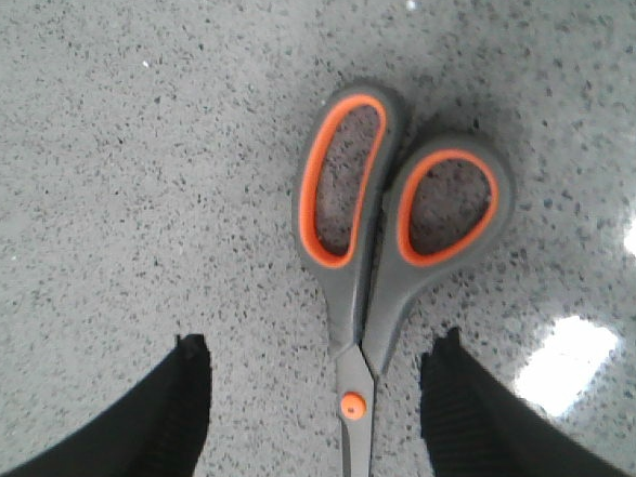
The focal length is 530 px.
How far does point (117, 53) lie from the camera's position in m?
0.24

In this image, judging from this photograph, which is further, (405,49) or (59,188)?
(59,188)

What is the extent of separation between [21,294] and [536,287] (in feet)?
0.83

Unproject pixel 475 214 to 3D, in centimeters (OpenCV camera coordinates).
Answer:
(5.5, -0.8, 18.9)

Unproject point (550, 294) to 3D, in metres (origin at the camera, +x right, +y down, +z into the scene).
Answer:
(0.079, 0.019, 0.182)

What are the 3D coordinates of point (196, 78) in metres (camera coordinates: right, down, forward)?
(-0.051, -0.068, 0.225)

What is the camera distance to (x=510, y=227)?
185 mm

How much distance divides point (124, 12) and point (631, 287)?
22.7 cm

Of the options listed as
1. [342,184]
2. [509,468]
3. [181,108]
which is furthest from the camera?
[181,108]

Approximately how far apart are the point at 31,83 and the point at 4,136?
33 mm

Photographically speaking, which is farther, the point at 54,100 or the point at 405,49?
the point at 54,100

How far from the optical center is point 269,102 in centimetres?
21.3

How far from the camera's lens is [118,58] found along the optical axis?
0.24m

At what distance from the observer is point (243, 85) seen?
8.52 inches

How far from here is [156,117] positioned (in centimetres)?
23.5

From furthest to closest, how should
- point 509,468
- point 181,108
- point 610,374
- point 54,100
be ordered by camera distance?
point 54,100 → point 181,108 → point 610,374 → point 509,468

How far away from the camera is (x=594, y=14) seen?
0.17 meters

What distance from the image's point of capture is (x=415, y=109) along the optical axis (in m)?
0.19

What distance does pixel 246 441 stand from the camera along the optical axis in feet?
0.79

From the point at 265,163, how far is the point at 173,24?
2.85 inches

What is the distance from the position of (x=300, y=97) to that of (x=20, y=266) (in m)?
0.18

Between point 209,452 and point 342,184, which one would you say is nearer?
point 342,184

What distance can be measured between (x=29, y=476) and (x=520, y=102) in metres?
0.17
